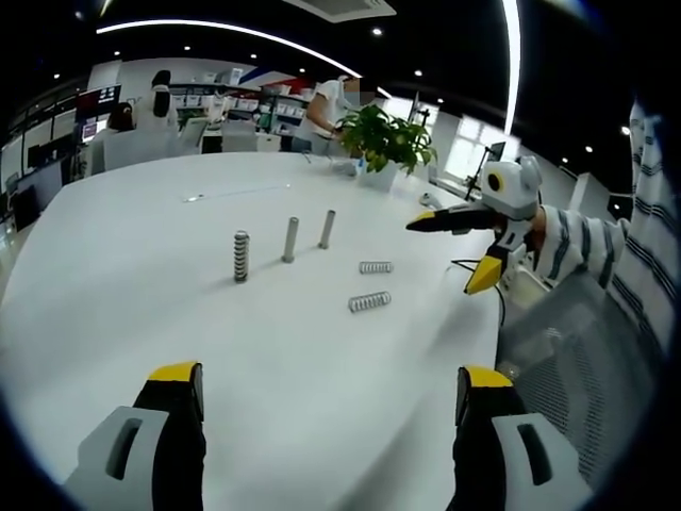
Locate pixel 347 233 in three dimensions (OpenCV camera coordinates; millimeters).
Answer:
(22, -58, 410)

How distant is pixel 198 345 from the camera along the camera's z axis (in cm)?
15.7

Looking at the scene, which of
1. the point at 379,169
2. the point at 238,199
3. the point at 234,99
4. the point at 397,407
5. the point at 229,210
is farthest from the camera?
the point at 234,99

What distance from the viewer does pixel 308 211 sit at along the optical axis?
45.8 centimetres

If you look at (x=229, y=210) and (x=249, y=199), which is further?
(x=249, y=199)

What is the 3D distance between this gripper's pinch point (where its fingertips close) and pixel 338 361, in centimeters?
7.3

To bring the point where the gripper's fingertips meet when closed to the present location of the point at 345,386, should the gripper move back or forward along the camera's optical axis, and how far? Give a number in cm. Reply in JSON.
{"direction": "forward", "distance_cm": 4.9}

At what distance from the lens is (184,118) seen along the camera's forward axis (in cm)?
323.5

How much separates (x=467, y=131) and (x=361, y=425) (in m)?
5.848

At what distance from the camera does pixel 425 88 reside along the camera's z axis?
12.181 ft

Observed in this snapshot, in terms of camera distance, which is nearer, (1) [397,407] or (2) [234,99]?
(1) [397,407]

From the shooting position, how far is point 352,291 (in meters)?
0.273

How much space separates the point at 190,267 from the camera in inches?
9.10

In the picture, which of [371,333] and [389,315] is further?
[389,315]

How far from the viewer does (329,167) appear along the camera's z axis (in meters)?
1.040

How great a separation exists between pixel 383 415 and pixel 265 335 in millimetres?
122

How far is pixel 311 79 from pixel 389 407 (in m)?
6.918

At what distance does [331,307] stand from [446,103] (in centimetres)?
604.1

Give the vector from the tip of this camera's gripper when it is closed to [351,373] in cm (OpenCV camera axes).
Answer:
(1.1, 3.3, 6.1)

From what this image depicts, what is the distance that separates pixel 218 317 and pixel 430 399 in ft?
0.687

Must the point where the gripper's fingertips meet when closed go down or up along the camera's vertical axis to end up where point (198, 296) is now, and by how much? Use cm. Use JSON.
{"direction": "up", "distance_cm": 2.7}

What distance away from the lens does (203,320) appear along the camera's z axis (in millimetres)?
179

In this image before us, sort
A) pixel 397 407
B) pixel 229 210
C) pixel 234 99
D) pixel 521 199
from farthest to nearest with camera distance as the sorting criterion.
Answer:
pixel 234 99 > pixel 229 210 > pixel 521 199 > pixel 397 407

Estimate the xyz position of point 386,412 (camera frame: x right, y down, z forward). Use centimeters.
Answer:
(4.1, 11.8, 15.0)

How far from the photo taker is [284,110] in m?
4.579

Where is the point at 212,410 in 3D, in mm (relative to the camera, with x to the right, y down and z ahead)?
(-87, 102, 117)

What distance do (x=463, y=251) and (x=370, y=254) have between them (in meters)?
0.307
